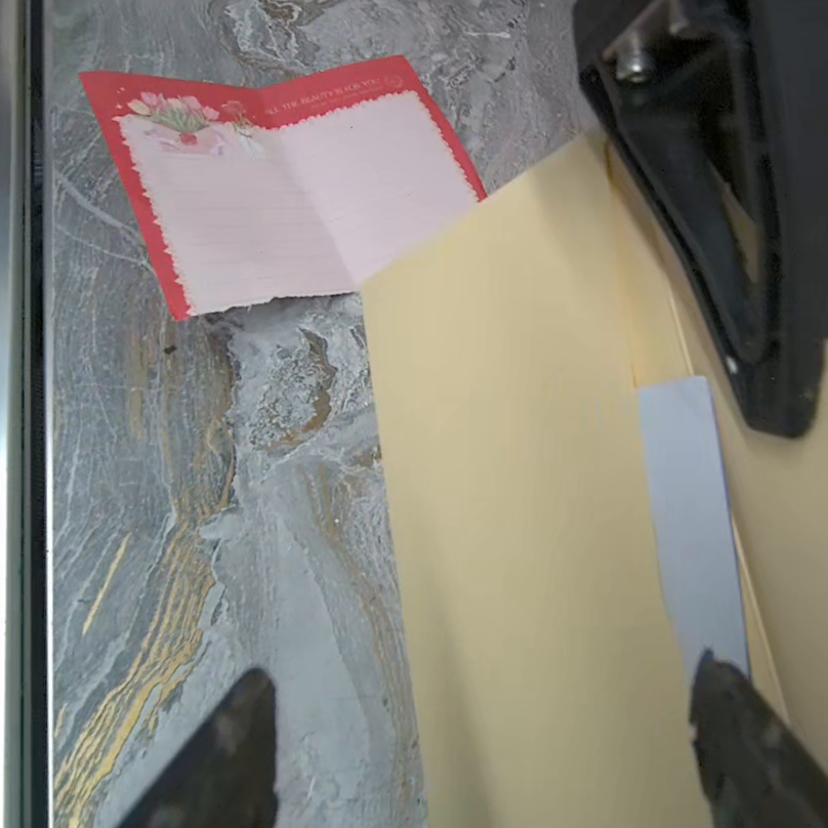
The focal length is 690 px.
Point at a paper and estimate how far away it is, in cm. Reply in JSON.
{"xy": [292, 183], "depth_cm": 33.9}
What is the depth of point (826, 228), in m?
0.110
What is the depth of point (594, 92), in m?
0.152
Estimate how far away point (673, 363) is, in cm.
14.3
